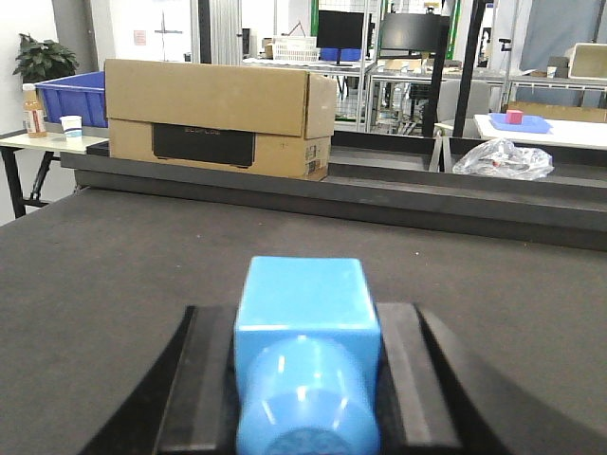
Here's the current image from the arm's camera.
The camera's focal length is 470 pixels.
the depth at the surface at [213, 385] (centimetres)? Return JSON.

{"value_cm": 8.7}

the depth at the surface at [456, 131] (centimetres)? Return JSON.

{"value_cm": 182.7}

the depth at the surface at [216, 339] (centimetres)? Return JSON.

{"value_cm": 9.9}

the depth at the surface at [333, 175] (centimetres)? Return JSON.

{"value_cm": 122.1}

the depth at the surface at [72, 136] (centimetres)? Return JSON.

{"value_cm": 166.3}

